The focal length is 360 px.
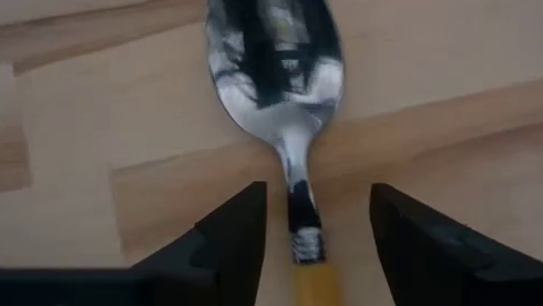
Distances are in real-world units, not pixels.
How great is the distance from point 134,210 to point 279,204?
48 mm

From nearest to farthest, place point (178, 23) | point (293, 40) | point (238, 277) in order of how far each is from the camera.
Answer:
point (238, 277)
point (293, 40)
point (178, 23)

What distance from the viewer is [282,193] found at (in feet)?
0.366

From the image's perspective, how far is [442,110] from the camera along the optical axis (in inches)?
4.14

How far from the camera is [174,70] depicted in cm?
11.7

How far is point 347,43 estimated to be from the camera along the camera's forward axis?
0.108 meters

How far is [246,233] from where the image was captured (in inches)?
2.98

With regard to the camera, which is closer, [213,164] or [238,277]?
[238,277]

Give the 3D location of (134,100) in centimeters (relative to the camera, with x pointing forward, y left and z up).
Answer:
(11.9, 4.5, 1.7)

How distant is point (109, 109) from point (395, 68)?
0.305ft

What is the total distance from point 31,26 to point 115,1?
3.1 cm

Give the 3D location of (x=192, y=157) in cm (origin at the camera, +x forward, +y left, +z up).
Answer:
(11.7, 2.5, -0.2)

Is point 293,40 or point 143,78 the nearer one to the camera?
point 293,40

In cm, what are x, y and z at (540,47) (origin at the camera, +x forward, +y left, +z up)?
(10.0, -8.0, 3.1)

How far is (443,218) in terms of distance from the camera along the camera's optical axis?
7.8 centimetres

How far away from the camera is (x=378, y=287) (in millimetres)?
109

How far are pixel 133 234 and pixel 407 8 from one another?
11.3 cm

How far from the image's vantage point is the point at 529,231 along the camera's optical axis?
0.102 meters

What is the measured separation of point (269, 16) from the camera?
9.6 cm

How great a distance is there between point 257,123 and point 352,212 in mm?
40

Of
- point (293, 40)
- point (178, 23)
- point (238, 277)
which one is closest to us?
point (238, 277)

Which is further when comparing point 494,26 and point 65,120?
point 65,120

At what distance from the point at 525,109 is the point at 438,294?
0.068 meters
